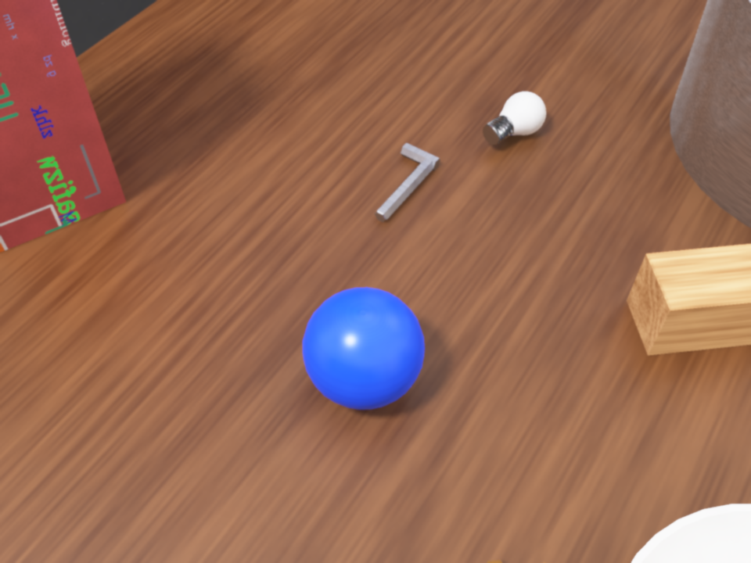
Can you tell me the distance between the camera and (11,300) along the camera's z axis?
0.432 meters

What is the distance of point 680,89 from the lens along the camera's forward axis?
19.82 inches

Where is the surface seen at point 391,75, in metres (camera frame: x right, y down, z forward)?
(0.011, -0.138, 0.548)

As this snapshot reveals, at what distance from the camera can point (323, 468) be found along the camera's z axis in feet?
1.228

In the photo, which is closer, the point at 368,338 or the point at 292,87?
the point at 368,338

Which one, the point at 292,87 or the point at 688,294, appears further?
the point at 292,87

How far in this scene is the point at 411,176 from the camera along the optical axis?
1.572 feet

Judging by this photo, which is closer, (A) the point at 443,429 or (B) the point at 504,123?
(A) the point at 443,429

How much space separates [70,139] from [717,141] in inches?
13.85

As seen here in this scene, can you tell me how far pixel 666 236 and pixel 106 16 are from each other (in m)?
0.804

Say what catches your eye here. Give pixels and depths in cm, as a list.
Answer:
- hex key (411, 181): 47.6 cm
- ball (363, 348): 35.2 cm

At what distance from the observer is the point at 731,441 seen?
1.258 feet

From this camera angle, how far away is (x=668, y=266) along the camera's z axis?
0.396 metres

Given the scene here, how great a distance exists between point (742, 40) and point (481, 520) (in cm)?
27.4

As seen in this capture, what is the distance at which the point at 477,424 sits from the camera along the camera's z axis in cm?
38.8

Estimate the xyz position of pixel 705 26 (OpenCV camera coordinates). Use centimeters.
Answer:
(18.5, -14.4, 45.8)

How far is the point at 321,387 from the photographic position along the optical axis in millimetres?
367

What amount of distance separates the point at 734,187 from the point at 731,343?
0.324ft
